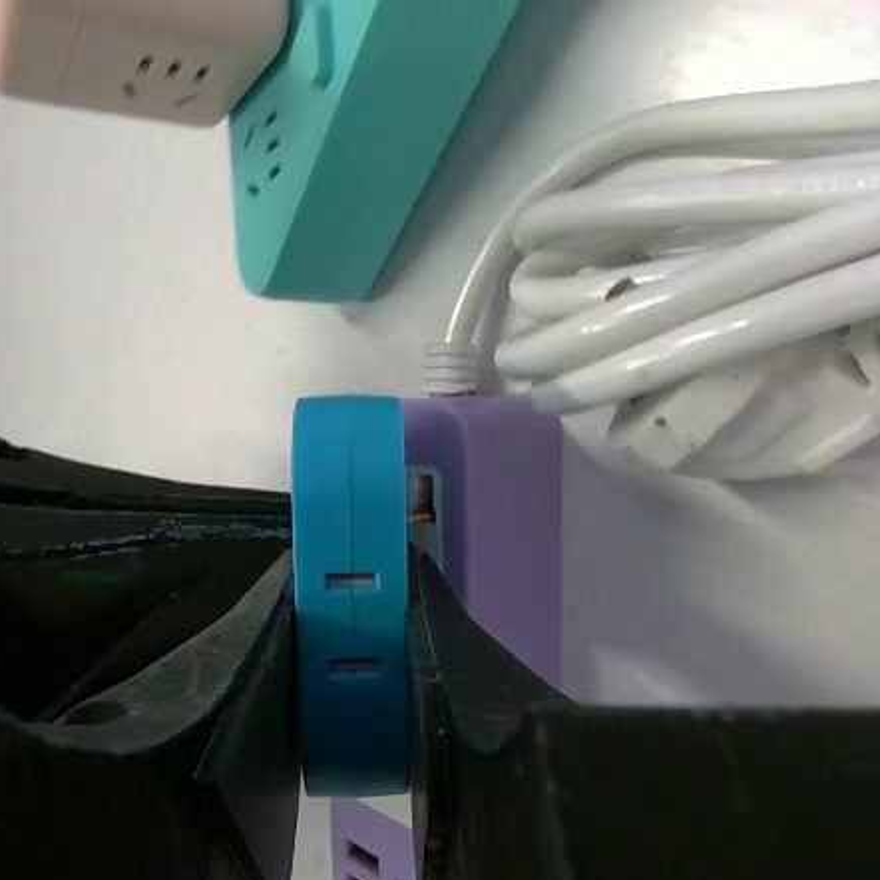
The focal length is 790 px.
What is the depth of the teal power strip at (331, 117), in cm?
17.8
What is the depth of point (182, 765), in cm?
6.3
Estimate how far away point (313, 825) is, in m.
0.251
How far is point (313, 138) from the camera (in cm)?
16.4
